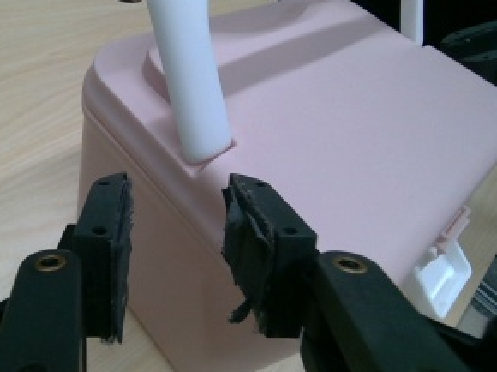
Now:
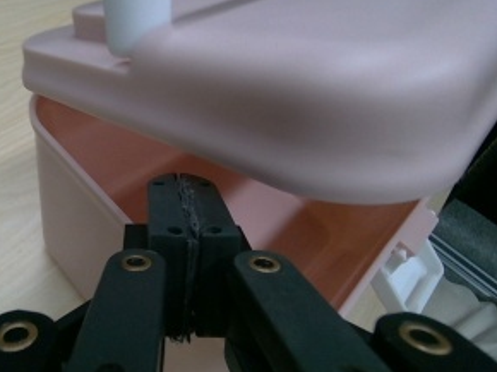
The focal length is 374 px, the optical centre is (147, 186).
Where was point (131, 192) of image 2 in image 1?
hidden
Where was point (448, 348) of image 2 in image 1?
on the gripper
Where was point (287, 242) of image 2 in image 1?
hidden
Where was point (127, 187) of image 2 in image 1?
hidden
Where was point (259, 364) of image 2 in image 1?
on the gripper
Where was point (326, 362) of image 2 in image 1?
on the gripper
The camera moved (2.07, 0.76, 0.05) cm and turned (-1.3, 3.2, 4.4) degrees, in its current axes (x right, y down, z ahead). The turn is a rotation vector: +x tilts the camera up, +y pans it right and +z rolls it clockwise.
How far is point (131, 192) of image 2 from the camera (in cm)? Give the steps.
Match in image 1: hidden, so can't triangulate
Depth by eye ≈ 28.7 cm
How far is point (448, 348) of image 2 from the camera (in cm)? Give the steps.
Match in image 1: it moves with the camera, so can't triangulate
Depth by eye ≈ 5.4 cm
